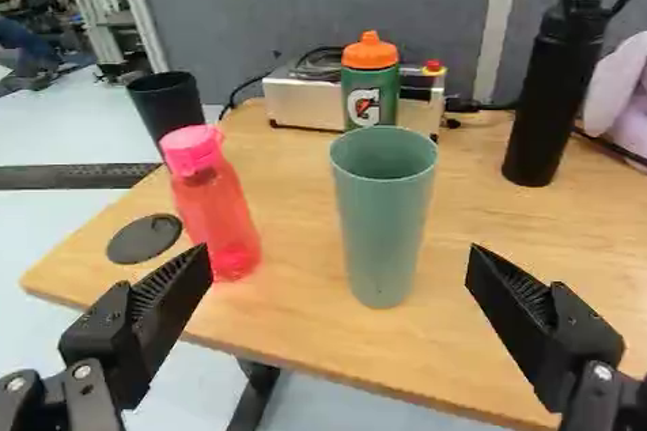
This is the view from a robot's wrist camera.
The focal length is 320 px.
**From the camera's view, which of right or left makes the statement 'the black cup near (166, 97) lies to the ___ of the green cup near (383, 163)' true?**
Left.

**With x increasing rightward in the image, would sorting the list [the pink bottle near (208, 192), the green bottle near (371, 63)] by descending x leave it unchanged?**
No.

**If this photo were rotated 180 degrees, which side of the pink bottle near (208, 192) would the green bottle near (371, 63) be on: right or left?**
Left.

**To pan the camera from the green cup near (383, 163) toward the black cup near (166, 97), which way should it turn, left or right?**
Left.

